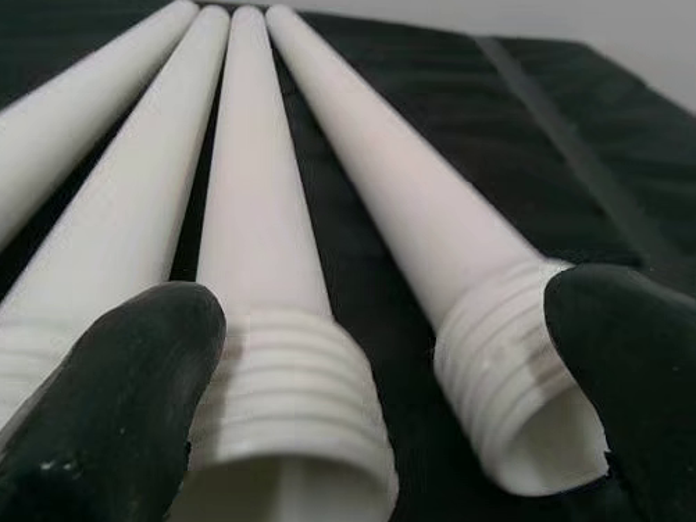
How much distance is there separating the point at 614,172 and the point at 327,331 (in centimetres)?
23.9

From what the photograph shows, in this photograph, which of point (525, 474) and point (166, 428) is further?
point (525, 474)

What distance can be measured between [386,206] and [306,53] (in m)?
0.163

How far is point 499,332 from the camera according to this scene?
11.9 cm

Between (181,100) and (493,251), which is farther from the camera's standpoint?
(181,100)

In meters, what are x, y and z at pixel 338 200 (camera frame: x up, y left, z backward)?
(0.026, 0.004, -0.242)

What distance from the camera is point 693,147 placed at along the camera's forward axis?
32.5 cm

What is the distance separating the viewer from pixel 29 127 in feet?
0.664

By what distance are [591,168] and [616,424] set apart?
250 mm

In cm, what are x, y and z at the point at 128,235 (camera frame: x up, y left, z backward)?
(0.7, 5.9, -15.0)

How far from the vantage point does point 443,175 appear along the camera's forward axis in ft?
0.643

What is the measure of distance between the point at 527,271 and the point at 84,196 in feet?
0.417

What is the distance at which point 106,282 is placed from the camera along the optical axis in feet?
0.429

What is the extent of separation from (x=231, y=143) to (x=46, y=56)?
0.696 feet

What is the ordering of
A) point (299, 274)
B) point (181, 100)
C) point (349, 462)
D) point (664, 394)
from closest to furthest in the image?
point (664, 394) → point (349, 462) → point (299, 274) → point (181, 100)

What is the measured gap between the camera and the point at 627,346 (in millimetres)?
76

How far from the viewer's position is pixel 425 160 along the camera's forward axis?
8.05 inches

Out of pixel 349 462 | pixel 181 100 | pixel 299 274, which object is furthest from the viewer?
pixel 181 100

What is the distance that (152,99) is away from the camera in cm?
23.3

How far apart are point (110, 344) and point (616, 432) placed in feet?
0.221

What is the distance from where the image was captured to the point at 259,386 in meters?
0.102

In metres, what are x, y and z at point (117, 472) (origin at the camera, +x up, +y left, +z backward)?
(-0.022, 0.024, -0.060)
